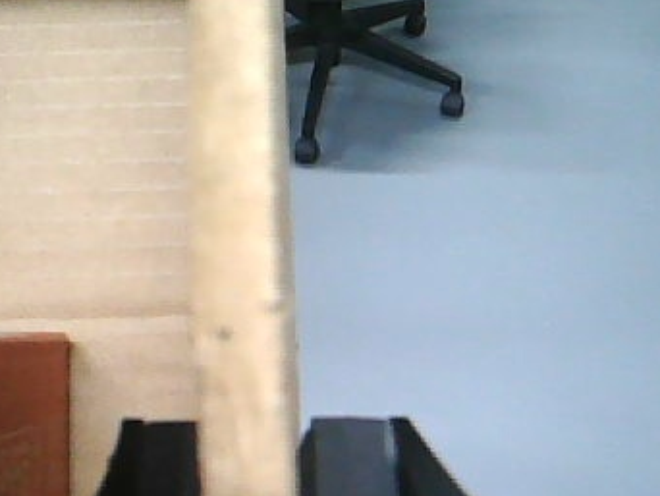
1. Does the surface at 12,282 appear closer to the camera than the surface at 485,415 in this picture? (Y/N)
Y.
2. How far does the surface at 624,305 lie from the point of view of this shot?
The camera is 146 cm from the surface at 624,305.
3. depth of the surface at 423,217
Maybe 156 cm.
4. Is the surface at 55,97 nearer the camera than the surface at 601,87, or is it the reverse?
The surface at 55,97 sits closer.
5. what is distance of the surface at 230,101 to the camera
About 10 cm.
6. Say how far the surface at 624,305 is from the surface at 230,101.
About 143 cm, straight-line.
